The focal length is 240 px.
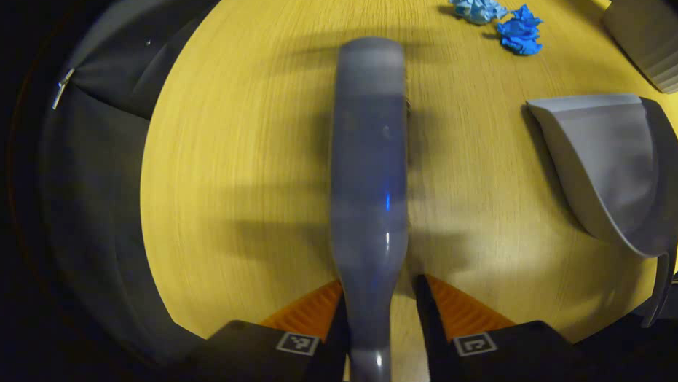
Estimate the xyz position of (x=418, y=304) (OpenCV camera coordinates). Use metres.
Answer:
(0.043, 0.079, 0.119)

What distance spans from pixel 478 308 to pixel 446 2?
283 mm

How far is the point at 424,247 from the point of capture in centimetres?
14.2

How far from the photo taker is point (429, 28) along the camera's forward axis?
14.1 cm

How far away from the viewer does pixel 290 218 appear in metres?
0.166

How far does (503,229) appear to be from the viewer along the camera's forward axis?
128mm

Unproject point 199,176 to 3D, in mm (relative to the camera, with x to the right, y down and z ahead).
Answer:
(-135, -12, 194)

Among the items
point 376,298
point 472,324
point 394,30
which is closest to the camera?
point 472,324

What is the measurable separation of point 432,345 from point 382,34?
23.7cm

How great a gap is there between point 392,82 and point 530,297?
203 mm

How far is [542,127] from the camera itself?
0.113 m

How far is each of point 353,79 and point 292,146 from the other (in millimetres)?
77

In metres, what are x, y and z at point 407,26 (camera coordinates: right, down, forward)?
(0.050, -0.160, 0.146)

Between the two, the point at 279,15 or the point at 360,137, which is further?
the point at 279,15

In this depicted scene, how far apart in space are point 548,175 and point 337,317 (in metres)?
0.175

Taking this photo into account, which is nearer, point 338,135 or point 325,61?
point 338,135

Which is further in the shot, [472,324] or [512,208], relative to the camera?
[512,208]

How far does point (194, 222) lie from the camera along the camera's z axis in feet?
0.643

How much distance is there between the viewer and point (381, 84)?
4.19 inches

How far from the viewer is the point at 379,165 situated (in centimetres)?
10.6

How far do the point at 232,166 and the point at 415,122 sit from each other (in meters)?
0.150

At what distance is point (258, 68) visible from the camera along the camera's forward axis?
0.181m

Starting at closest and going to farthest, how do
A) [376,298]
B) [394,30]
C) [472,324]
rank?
[472,324]
[376,298]
[394,30]
